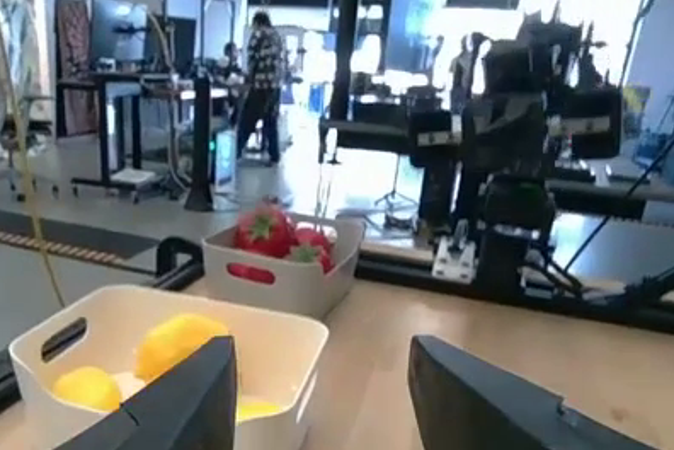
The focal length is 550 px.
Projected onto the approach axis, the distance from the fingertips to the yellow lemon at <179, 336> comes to 9.5in.
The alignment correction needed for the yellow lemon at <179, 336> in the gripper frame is 2.9in to the left and 4.4in down.
